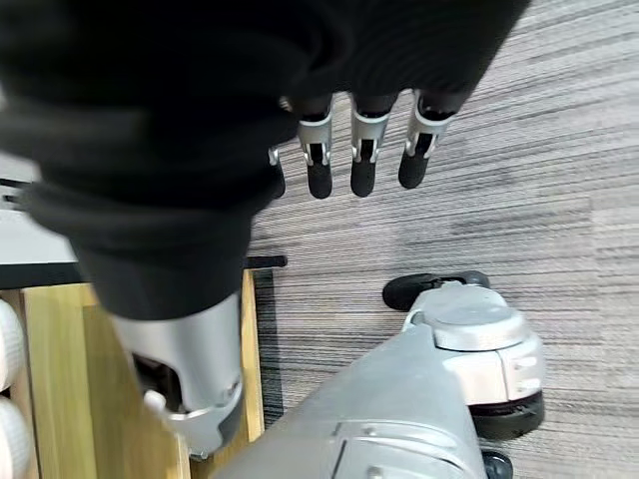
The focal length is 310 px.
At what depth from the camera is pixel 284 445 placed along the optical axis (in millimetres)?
127

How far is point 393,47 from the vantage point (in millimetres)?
62

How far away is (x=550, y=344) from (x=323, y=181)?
1.709 ft

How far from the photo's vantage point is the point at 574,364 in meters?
0.478

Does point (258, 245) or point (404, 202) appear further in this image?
point (258, 245)

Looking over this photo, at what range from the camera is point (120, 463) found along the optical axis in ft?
1.451

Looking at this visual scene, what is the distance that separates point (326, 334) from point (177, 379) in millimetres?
609

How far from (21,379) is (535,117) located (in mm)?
746

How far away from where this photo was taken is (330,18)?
0.049 meters

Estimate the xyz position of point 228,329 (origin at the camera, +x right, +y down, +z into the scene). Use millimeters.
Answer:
(-18, 17, 72)

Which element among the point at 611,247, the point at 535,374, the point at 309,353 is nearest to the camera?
the point at 535,374

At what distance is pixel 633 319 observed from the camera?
0.447 meters

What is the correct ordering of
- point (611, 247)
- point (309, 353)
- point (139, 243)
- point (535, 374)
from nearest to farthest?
point (139, 243) < point (535, 374) < point (611, 247) < point (309, 353)

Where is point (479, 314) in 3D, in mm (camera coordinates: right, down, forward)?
(151, 52, 274)

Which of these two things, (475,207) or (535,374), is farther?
(475,207)

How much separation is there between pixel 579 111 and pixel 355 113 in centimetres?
53.2

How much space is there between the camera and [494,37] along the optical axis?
0.212 ft

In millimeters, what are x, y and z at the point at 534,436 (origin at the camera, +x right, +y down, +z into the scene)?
(366, 291, 501)

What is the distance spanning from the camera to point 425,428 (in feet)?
0.431

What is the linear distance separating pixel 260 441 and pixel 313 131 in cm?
13.4

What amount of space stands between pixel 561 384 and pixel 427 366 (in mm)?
443

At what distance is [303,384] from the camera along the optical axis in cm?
68.2

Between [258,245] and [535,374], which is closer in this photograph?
[535,374]
